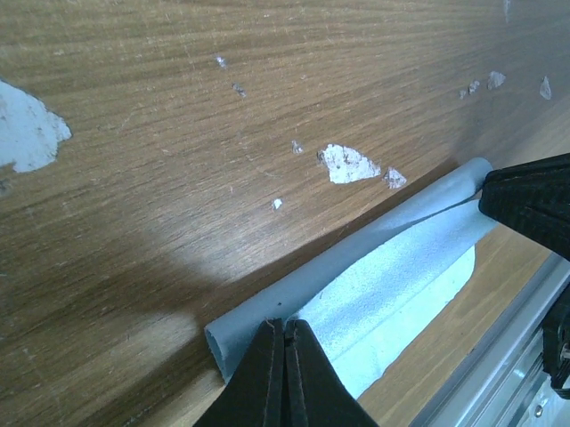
How far back from the lens is the spot at (x=42, y=203)? Use m. Roughly is fine.
0.07

Using depth, how far is the spot at (x=280, y=110) from the spot at (x=173, y=44)? Use m. Roughly is fine.
0.03

Depth estimate for the spot at (x=192, y=290), please. Use m. Roughly is fine.
0.09

which is deeper the spot at (x=285, y=239) or the spot at (x=59, y=213)
spot at (x=285, y=239)

What's the range from the camera to the spot at (x=173, y=44)? Use m. Roughly is fine.
0.08

Work out which of the spot at (x=280, y=110) and the spot at (x=80, y=210) is closer to the camera.
spot at (x=80, y=210)

Any idea how far the spot at (x=285, y=239) is from the spot at (x=59, y=213)? Use m. Roughly is fine.
0.06

